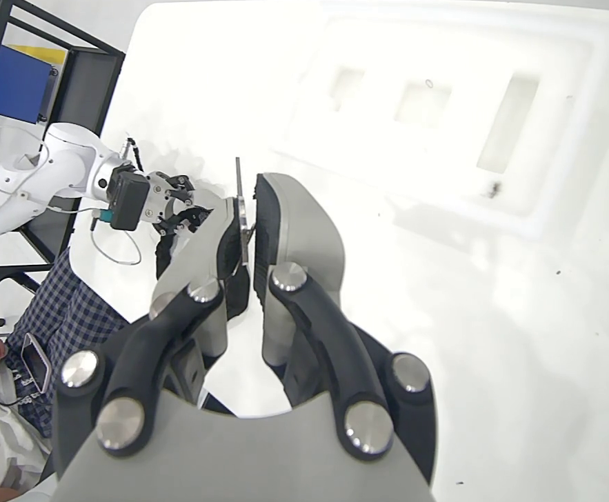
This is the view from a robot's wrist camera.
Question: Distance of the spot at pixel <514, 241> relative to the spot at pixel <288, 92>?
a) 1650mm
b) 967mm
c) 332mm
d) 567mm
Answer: c

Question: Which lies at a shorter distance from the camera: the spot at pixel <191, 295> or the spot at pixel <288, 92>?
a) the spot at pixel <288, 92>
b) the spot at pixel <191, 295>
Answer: b

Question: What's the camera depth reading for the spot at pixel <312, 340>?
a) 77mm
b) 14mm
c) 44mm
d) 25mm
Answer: a

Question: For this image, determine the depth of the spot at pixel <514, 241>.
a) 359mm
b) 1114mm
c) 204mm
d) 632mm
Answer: a

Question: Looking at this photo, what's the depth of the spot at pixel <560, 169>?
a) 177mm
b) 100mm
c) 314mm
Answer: c

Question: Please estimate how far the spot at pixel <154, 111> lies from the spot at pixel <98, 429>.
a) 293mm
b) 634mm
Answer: b

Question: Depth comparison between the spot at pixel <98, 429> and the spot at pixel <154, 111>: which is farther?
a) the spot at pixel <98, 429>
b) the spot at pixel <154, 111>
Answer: b

